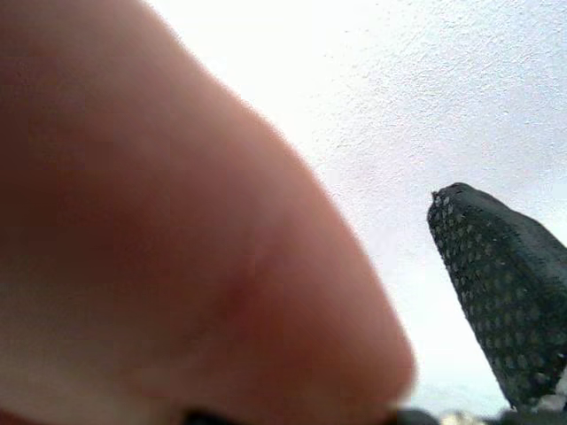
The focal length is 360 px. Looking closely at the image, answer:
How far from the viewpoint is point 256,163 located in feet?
0.363

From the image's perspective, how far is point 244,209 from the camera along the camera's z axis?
3.19 inches

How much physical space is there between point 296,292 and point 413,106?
272mm

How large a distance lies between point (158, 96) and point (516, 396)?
9.7 cm

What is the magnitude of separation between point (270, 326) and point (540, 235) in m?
0.055

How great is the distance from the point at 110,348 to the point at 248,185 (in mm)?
51

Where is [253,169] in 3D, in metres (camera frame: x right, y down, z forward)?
(-0.009, -0.011, 0.105)

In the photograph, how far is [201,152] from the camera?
0.083 metres

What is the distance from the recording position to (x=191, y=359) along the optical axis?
5.6 cm

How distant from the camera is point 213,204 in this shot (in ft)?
0.235

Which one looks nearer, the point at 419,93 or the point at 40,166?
the point at 40,166

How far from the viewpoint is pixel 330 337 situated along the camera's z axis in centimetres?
7.7

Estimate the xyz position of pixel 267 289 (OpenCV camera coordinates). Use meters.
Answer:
(-0.003, 0.016, 0.070)

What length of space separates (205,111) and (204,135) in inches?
0.70

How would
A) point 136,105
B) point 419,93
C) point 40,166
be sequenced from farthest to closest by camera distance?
point 419,93 > point 136,105 > point 40,166

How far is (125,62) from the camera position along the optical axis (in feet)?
0.274

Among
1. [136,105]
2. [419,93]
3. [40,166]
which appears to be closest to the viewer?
[40,166]

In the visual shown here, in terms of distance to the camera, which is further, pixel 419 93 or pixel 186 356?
pixel 419 93

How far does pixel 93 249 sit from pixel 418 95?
0.302 metres

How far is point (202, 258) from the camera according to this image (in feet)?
0.202

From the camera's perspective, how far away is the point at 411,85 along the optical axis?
29.6cm

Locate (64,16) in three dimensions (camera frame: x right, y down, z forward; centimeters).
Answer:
(-4.7, -4.1, 7.7)

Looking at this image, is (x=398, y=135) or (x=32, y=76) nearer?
(x=32, y=76)
